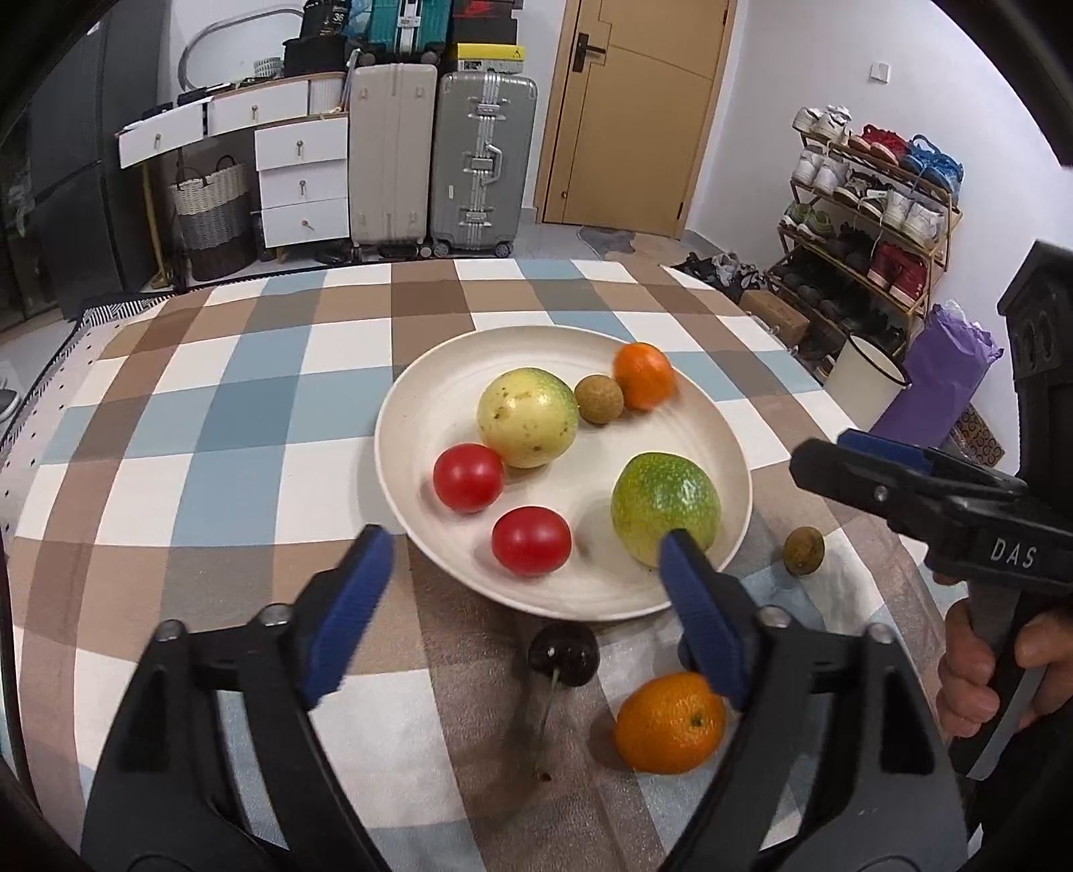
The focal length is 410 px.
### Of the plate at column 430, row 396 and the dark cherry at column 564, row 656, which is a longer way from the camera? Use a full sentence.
Of the pair the plate at column 430, row 396 and the dark cherry at column 564, row 656, the one farther out is the plate.

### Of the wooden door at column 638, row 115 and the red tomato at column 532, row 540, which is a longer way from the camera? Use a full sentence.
Of the pair the wooden door at column 638, row 115 and the red tomato at column 532, row 540, the one farther out is the wooden door.

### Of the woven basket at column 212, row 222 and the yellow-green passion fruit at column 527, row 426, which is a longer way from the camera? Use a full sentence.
Of the pair the woven basket at column 212, row 222 and the yellow-green passion fruit at column 527, row 426, the one farther out is the woven basket.

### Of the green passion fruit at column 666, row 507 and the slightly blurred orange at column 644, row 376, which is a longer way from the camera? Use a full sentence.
Of the pair the green passion fruit at column 666, row 507 and the slightly blurred orange at column 644, row 376, the one farther out is the slightly blurred orange.

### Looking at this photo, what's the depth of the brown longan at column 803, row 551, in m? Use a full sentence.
The camera is separated from the brown longan at column 803, row 551 by 0.17 meters.

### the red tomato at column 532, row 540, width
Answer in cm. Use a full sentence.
The width of the red tomato at column 532, row 540 is 3 centimeters.

